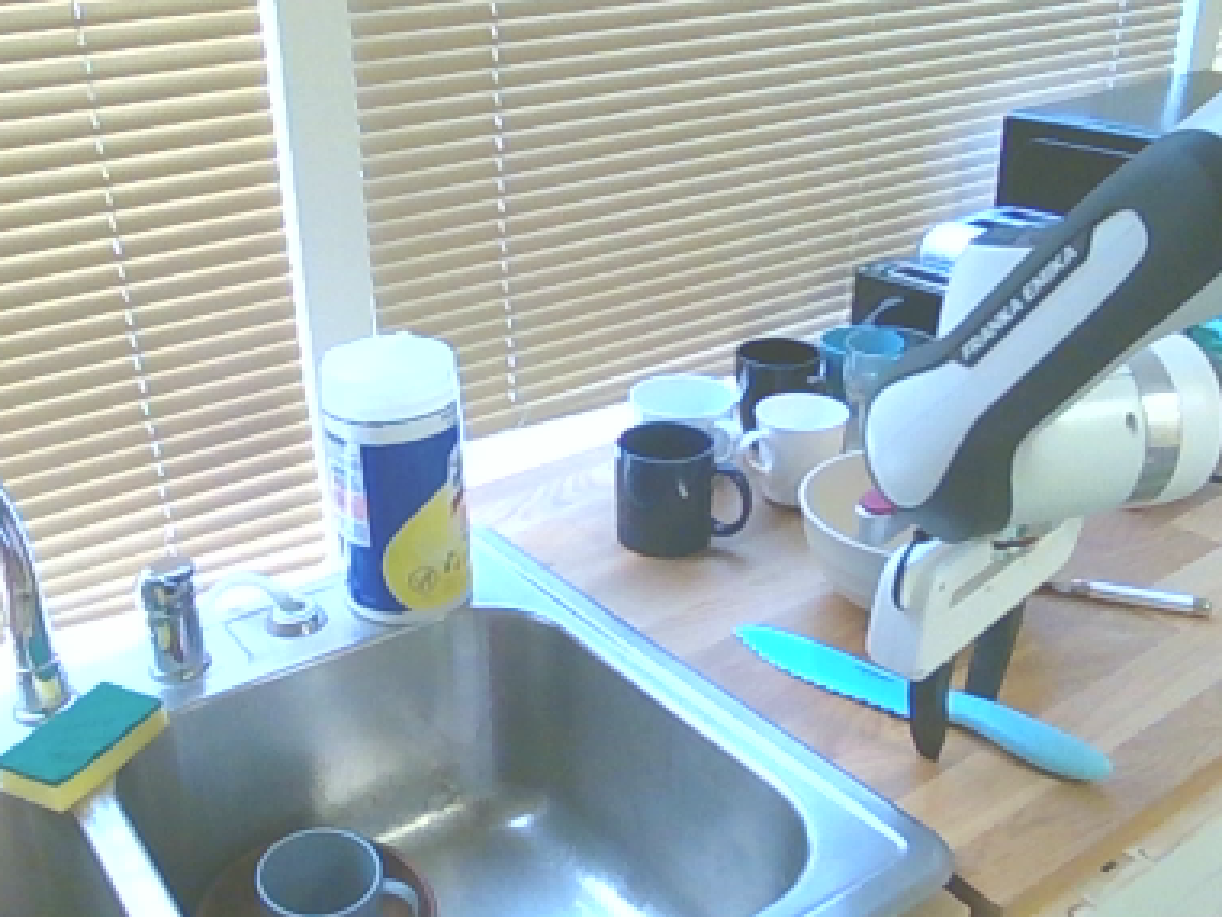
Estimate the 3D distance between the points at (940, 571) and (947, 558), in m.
0.01
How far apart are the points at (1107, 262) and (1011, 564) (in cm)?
32.8
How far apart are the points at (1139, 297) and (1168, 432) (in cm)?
15.1
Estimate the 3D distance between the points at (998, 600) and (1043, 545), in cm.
5.6
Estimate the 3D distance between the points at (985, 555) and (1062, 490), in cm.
15.1
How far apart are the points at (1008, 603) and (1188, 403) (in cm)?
22.2
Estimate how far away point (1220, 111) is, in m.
0.49
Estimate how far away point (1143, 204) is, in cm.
50.4
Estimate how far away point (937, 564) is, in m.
0.74
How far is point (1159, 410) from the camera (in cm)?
62.7
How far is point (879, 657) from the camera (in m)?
0.77
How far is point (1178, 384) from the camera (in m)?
0.63
